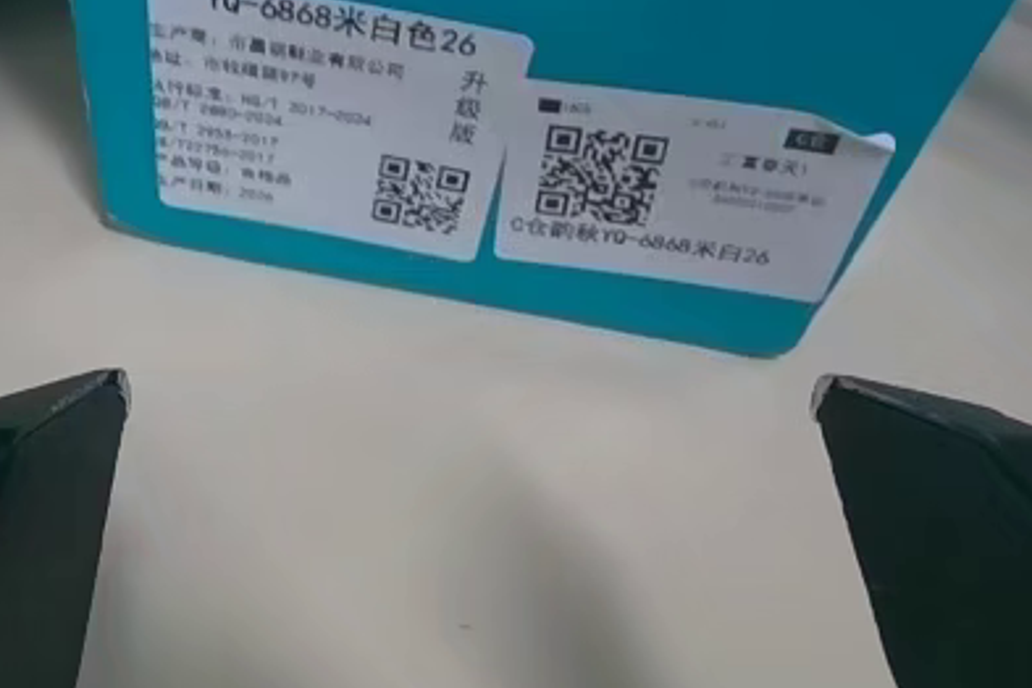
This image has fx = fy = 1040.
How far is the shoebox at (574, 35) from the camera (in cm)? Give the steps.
True size ≈ 12.3 cm
Endpoints: (77, 35), (991, 35)
Size in the image = 991 − 77 = 914 px
Depth = focal length × true size ÷ size in the image = 1040 × 12.3 ÷ 914 = 14.0 cm
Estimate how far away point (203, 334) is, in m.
0.17
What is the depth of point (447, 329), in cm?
17.5
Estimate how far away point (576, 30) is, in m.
0.14
